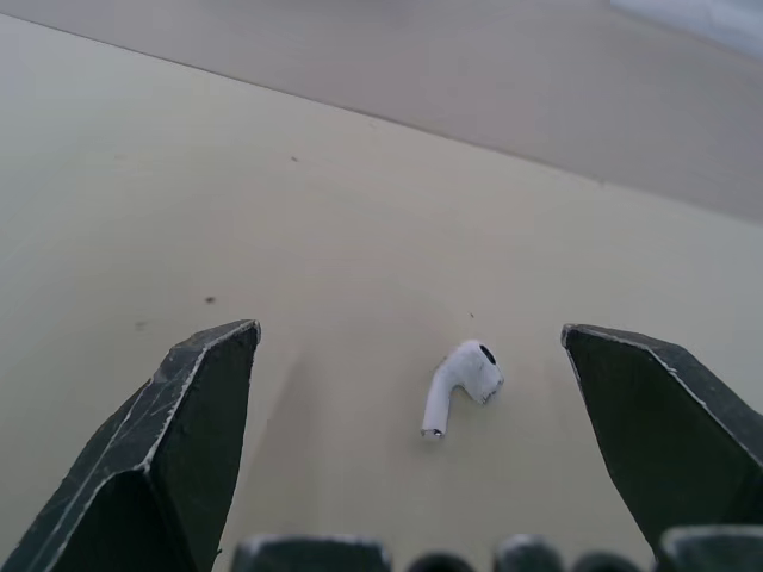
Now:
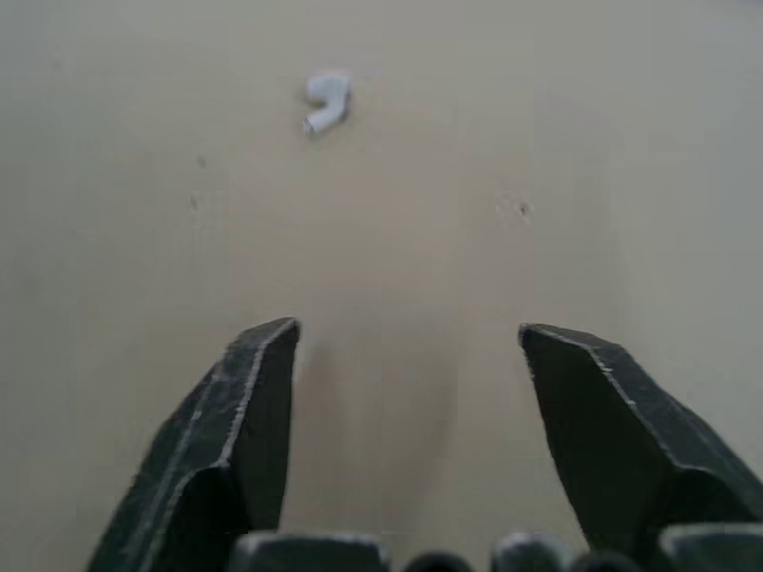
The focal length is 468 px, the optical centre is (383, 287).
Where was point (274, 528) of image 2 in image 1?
on the gripper
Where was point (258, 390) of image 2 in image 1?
on the gripper
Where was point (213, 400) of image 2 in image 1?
on the gripper
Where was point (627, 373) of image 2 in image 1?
on the gripper
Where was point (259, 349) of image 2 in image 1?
on the gripper
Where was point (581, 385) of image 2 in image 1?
on the gripper
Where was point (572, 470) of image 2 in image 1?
on the gripper
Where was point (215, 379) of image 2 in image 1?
on the gripper
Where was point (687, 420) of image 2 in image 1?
on the gripper
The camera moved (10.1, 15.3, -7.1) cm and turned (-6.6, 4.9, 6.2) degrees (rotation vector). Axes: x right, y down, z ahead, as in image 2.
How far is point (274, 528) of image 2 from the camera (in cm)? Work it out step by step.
In image 1: it moves with the camera, so can't triangulate
Depth ≈ 7.4 cm
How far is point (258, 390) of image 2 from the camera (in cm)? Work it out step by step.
In image 1: it moves with the camera, so can't triangulate
Depth ≈ 7.2 cm
